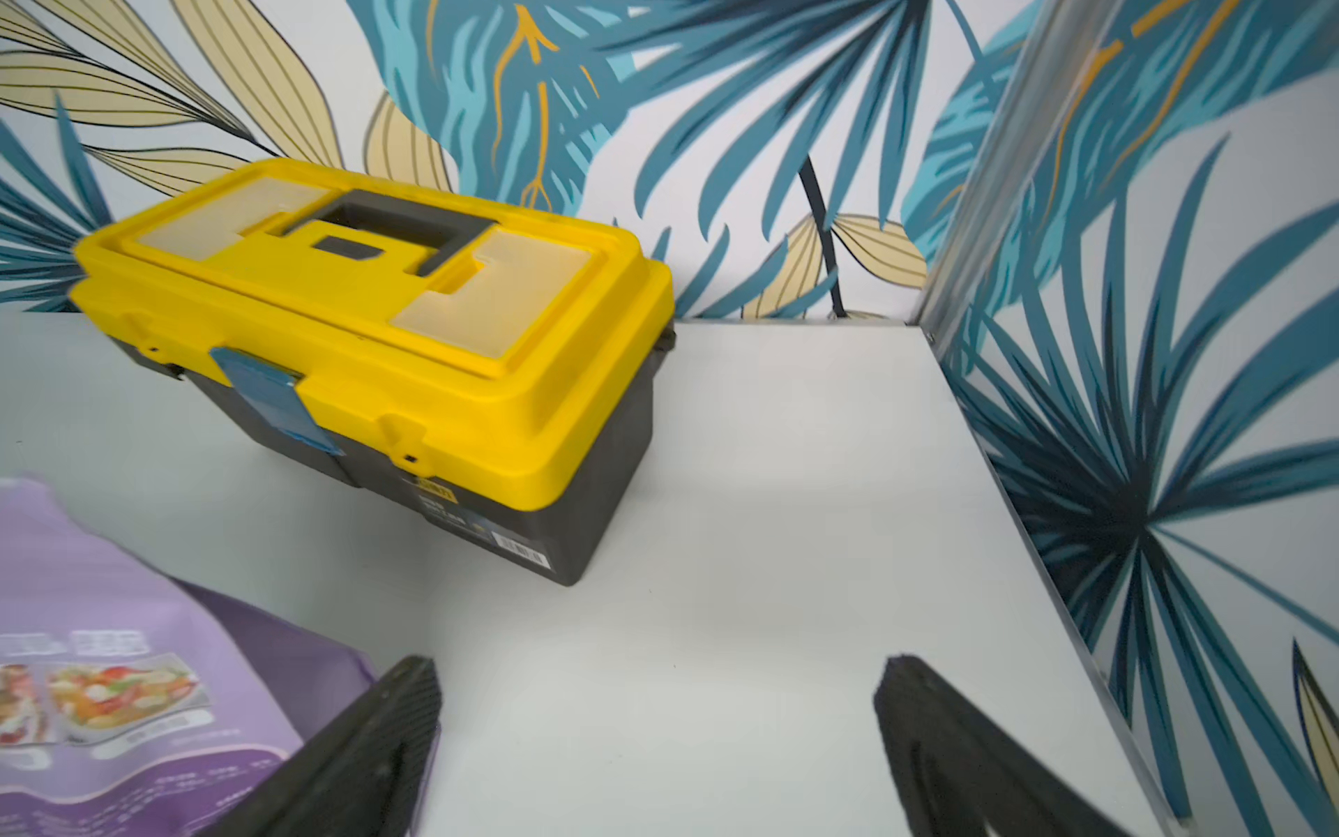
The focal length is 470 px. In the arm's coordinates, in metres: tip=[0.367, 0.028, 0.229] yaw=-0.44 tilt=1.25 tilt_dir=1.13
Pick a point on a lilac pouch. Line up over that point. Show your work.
Lilac pouch: at (146, 727)
Spot straight below the gripper: (666, 825)
Gap right in the picture: about -0.176 m
Gap up in the picture: about 0.009 m
Picture right, in the arm's axes = (cos(yaw), sin(yaw)) = (cos(-0.44), sin(-0.44)) = (0.905, -0.426)
Picture up, in the arm's axes = (-sin(yaw), cos(yaw)) = (0.426, 0.905)
Move = gap right * picture right + gap up * picture up = -0.176 * (0.905, -0.426) + 0.009 * (0.426, 0.905) = (-0.155, 0.083) m
New position = tip + move = (0.367, 0.028) + (-0.155, 0.083) = (0.212, 0.111) m
Distance to move = sqrt((-0.155)^2 + 0.083^2) = 0.176 m
Lined up before the move (within 0.02 m)? 0.176 >= 0.02, so no
